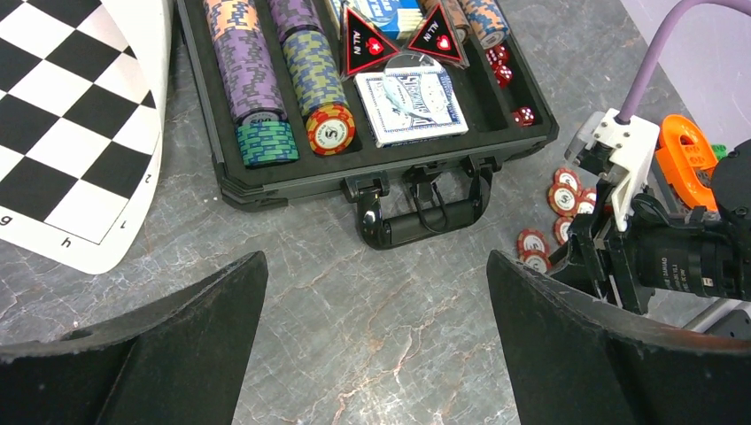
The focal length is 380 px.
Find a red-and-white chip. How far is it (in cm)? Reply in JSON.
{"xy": [561, 195], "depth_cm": 43.3}
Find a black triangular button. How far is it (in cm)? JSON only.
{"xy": [371, 49], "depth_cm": 32.6}
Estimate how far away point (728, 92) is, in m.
0.575
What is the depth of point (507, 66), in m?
0.421
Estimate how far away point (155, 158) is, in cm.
28.5
